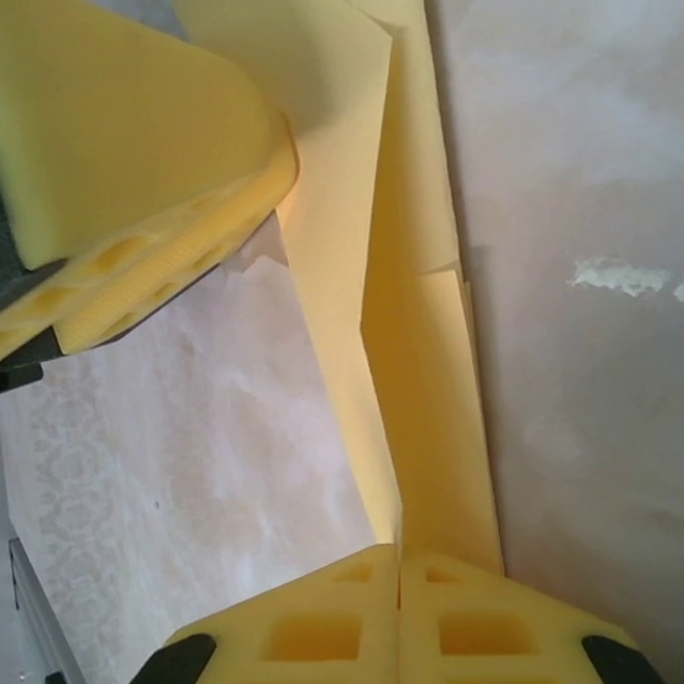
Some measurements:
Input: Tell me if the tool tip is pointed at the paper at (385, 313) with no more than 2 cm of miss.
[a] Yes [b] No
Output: [b] No
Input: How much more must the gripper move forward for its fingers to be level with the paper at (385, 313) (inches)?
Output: 0.7 in
